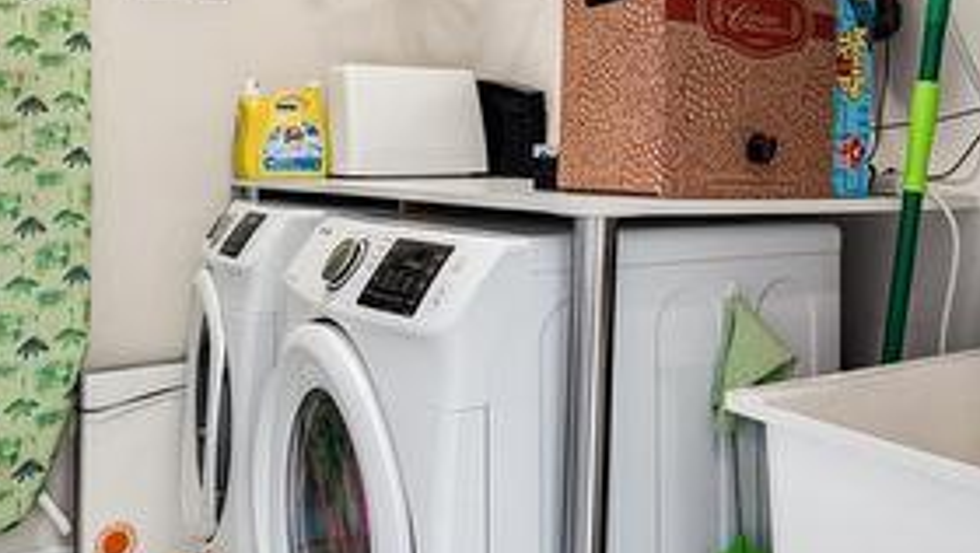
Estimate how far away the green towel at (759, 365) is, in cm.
128.8
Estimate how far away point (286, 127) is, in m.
2.344
